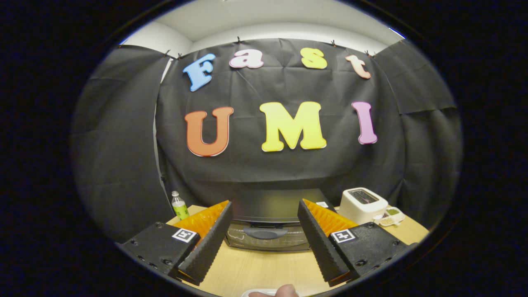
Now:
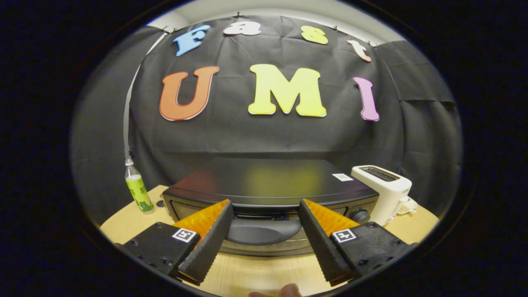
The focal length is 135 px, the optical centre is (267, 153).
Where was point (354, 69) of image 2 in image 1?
[353, 92]
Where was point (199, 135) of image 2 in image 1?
[225, 168]
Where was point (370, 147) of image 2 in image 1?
[369, 166]
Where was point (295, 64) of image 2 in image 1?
[297, 99]
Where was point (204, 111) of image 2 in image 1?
[227, 149]
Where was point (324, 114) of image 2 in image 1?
[324, 145]
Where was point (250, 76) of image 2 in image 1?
[260, 116]
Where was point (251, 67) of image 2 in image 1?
[261, 107]
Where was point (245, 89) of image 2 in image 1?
[257, 128]
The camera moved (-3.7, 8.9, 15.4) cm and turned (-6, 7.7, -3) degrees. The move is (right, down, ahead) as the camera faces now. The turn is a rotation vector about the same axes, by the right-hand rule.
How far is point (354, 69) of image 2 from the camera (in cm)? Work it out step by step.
Match in image 1: (353, 92)
Lens distortion: too large to triangulate
Estimated depth ≈ 52.5 cm
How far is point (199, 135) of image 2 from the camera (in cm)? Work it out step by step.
Match in image 1: (225, 168)
Lens distortion: too large to triangulate
Estimated depth ≈ 48.5 cm
